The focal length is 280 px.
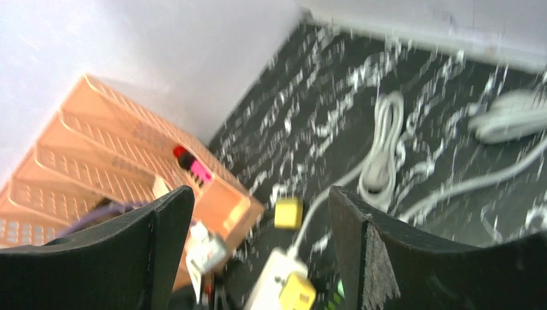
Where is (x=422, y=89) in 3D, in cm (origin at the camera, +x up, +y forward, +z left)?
(10.5, 42.8, -22.9)

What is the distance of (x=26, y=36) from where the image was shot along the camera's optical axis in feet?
1.443

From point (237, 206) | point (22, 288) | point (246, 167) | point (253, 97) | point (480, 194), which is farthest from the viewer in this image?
point (253, 97)

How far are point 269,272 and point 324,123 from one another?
27.0 centimetres

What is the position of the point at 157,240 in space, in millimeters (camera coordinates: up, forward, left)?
(-30, 102, 43)

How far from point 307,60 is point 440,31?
0.824ft

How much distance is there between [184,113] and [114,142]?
167 mm

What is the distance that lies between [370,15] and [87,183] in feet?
2.041

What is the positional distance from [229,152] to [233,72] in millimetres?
199

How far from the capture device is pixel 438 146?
1.258ft

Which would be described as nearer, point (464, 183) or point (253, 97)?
point (464, 183)

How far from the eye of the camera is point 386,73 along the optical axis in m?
0.476

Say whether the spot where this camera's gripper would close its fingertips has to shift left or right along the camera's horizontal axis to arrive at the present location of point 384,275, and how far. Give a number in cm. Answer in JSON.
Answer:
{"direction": "right", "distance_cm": 3.8}

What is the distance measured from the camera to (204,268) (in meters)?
0.332

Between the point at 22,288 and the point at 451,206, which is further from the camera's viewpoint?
the point at 451,206

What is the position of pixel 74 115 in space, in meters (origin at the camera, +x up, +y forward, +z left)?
(0.079, 0.522, 0.376)

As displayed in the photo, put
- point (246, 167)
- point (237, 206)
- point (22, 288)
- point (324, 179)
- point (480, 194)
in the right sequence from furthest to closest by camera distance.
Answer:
1. point (246, 167)
2. point (237, 206)
3. point (324, 179)
4. point (480, 194)
5. point (22, 288)

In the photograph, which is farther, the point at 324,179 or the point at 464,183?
the point at 324,179

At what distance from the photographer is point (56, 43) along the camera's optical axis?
46.5cm

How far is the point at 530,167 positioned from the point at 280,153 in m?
0.359

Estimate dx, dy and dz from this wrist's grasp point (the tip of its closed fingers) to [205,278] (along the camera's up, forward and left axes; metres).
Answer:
(-0.136, 0.208, 0.080)

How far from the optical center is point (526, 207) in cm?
30.7

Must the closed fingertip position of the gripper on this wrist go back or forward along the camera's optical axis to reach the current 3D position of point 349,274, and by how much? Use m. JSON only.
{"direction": "back", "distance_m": 0.040}

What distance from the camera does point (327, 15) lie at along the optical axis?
621mm

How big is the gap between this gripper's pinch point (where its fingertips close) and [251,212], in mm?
347

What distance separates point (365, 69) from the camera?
504 millimetres

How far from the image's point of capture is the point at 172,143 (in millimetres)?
681
